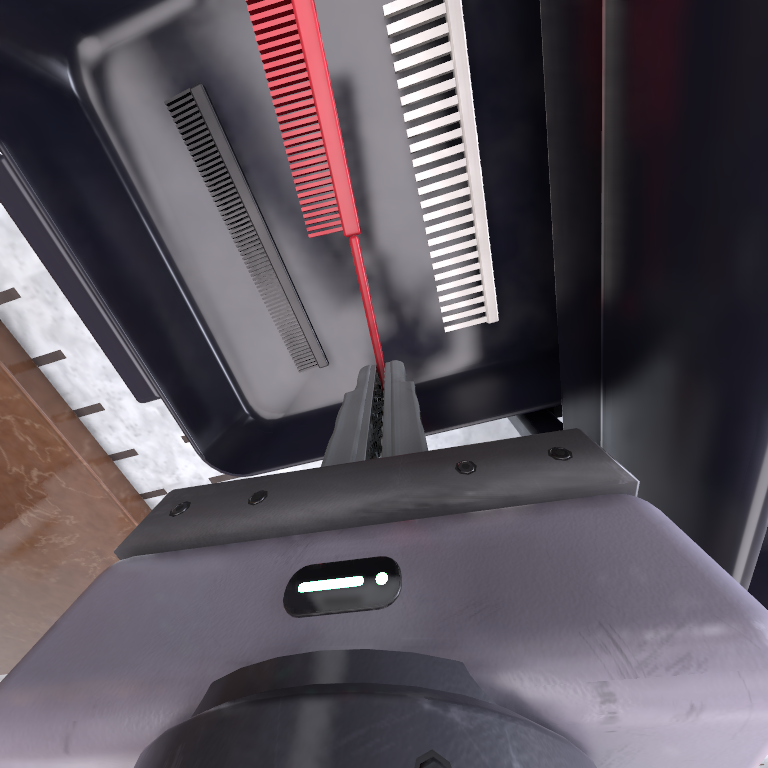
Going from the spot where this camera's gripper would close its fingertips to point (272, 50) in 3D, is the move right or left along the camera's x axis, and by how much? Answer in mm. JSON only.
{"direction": "left", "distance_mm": 48}

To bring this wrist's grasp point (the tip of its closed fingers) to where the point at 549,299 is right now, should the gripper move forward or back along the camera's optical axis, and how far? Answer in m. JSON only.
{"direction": "forward", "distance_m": 0.038}

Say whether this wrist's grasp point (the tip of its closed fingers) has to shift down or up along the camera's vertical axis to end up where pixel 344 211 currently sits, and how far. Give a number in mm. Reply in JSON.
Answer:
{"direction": "up", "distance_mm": 83}

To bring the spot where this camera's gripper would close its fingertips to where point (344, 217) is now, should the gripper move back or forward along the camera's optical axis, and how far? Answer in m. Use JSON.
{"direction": "back", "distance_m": 0.040}

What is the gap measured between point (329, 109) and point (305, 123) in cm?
1.2

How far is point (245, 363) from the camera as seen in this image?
0.25m

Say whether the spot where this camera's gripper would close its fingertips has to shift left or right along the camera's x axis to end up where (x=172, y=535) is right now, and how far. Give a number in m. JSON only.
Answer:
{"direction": "left", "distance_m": 0.048}

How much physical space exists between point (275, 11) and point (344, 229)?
0.08 meters

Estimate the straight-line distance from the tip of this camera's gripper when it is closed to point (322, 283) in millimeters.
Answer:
95

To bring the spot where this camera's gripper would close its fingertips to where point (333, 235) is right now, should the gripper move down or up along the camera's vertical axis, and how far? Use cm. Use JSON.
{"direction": "up", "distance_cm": 10.4}

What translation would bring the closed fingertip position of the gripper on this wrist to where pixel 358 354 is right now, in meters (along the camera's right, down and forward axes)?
(-0.022, -0.022, 0.058)

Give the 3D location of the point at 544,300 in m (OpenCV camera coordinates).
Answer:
(0.123, -0.064, 0.224)

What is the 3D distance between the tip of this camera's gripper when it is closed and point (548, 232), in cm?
15.7

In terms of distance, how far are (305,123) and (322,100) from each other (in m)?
0.01

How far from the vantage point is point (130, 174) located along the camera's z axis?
0.642 feet

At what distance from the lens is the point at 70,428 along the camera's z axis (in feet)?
3.48

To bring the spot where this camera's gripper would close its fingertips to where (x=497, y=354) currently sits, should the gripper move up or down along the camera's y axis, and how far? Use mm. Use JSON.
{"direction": "up", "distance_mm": 22}

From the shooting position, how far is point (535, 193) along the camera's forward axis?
0.20 metres

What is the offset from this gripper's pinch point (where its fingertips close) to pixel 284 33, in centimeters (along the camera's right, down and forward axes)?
(-4.2, -14.3, -6.5)

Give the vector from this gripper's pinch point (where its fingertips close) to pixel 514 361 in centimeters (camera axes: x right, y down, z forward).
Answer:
(10.7, -1.6, 5.5)
